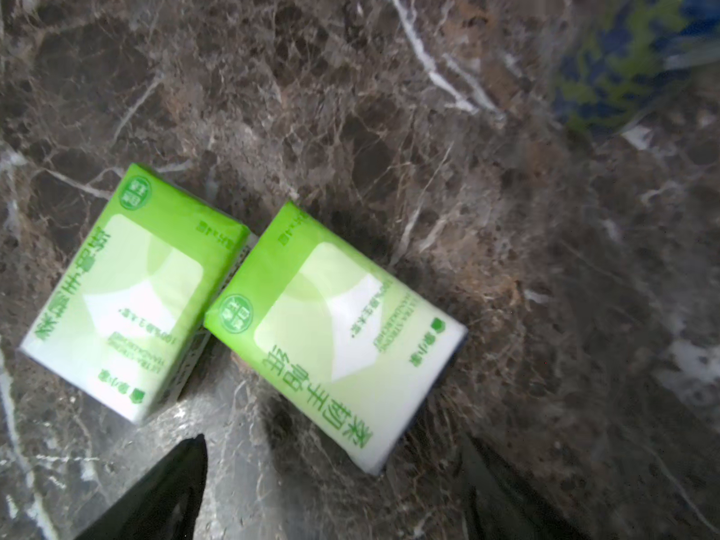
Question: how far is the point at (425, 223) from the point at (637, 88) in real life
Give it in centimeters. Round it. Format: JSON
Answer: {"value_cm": 8}

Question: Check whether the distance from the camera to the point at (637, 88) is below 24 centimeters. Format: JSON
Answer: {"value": true}

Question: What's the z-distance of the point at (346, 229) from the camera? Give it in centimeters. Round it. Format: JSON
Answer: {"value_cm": 13}

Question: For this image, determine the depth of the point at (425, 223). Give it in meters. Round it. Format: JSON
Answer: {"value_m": 0.13}

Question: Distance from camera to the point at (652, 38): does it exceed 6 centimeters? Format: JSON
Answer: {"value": true}

